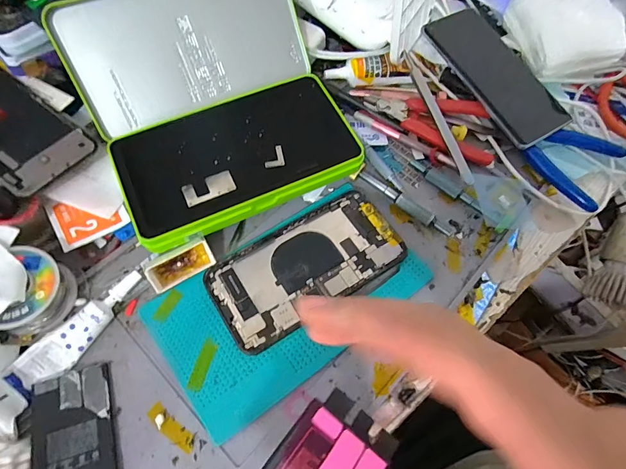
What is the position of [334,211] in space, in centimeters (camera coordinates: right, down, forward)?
(1.8, -1.9, 30.7)

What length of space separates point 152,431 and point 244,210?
16.3cm

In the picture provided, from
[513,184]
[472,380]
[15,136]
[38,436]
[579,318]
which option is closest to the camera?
[472,380]

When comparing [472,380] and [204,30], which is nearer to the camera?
[472,380]

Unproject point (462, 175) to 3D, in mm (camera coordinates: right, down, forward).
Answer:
(135, -53, 326)

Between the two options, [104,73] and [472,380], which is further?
[104,73]

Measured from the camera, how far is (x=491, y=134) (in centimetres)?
35.4

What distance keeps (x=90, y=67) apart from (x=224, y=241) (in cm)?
17.1

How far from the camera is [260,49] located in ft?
1.071

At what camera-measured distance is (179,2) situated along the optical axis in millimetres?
295

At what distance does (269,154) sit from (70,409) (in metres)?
0.227

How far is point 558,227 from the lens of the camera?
0.329 meters

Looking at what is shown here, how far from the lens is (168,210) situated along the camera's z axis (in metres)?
0.275

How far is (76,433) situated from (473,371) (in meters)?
0.242

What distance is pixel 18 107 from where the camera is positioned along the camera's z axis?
29.0 centimetres

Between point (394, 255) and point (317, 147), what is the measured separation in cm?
11.0

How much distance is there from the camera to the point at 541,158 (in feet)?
1.123

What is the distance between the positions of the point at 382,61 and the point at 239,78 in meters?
0.144

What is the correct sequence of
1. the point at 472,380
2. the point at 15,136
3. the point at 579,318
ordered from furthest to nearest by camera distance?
the point at 579,318 → the point at 15,136 → the point at 472,380

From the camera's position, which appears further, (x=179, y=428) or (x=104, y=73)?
(x=104, y=73)

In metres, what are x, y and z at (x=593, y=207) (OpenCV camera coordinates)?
(0.249, -0.024, 0.322)

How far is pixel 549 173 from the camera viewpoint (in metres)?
0.337

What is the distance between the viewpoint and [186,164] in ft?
0.972
